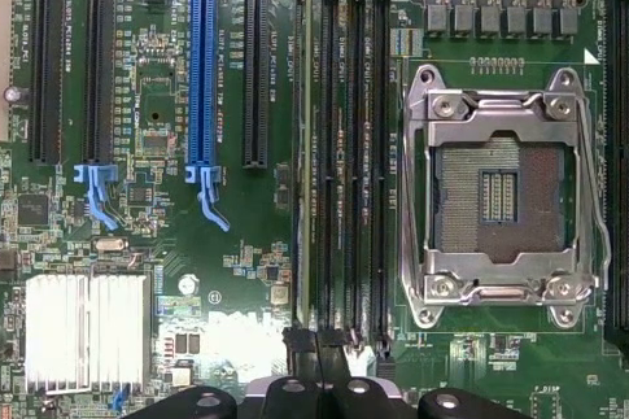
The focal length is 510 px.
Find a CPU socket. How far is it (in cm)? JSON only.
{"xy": [503, 227], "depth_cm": 19.9}
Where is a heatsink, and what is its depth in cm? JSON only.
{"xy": [88, 324], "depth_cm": 19.0}
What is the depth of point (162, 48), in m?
0.202
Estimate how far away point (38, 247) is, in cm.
19.9
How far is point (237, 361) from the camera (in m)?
0.199
